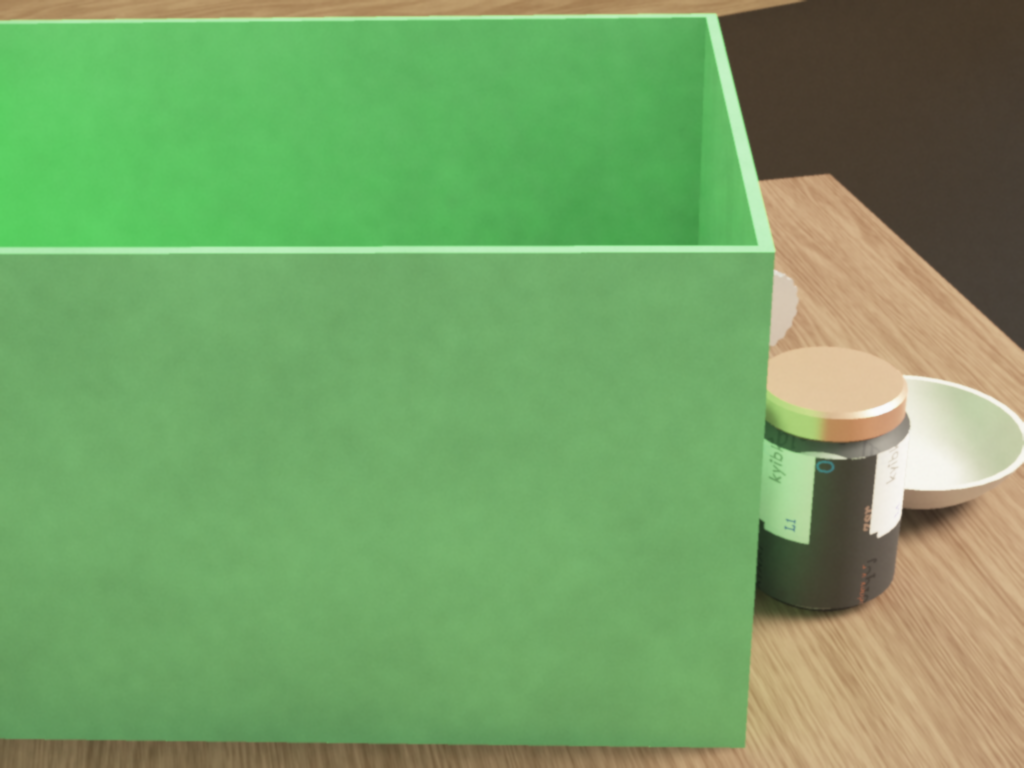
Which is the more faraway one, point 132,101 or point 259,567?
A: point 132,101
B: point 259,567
A
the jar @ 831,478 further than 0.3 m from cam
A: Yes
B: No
A
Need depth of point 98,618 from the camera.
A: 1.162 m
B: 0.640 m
B
